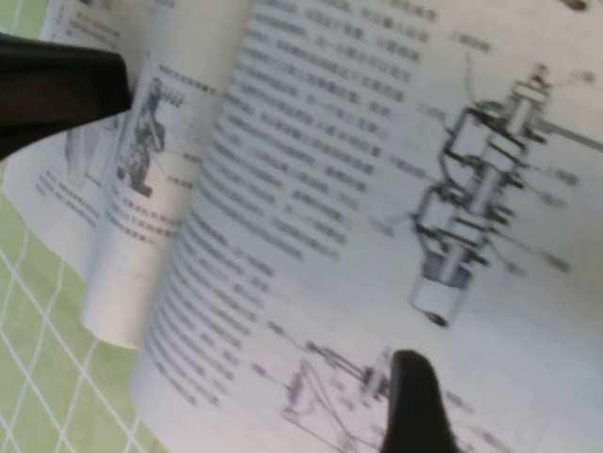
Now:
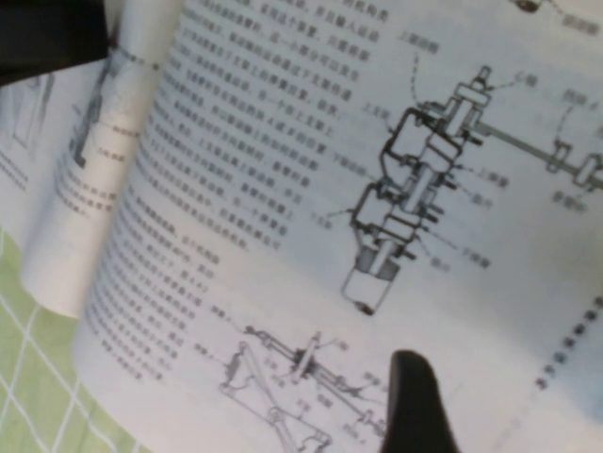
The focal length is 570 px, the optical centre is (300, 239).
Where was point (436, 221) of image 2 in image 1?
[506, 223]
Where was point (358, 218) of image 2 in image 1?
[421, 223]
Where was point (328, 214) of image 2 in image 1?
[388, 220]
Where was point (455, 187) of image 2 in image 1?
[522, 186]
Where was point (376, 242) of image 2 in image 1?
[443, 247]
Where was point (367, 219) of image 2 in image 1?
[431, 223]
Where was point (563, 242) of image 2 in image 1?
out of view
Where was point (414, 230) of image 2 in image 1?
[483, 234]
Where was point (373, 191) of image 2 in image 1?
[435, 193]
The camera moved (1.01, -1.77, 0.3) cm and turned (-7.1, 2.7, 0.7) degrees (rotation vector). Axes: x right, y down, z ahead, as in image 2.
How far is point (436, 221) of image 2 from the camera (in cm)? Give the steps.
Same point in image 1: (506, 223)
Lens distortion: small
Without the rotation = (506, 223) rotated by (7.1, -2.7, -0.7) degrees = (478, 150)
Disparity in y = 150 − 221 = -71 px
Pixels from centre = 150 − 239 = -89 px
Depth = (focal length × move down − pixels from centre × move ahead) ÷ disparity = (570 × (-1.77) − (-89) × 0.3) ÷ (-71) = (-1008.9 − (-26.7)) ÷ (-71) = -982.2 ÷ (-71) = 13.8 cm
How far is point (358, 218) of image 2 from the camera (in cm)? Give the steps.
Same point in image 1: (421, 223)
Lens distortion: small
Without the rotation = (421, 223) rotated by (7.1, -2.7, -0.7) degrees = (394, 151)
Disparity in y = 151 − 218 = -67 px
Pixels from centre = 151 − 239 = -88 px
Depth = (focal length × move down − pixels from centre × move ahead) ÷ disparity = (570 × (-1.77) − (-88) × 0.3) ÷ (-67) = (-1008.9 − (-26.4)) ÷ (-67) = -982.5 ÷ (-67) = 14.7 cm
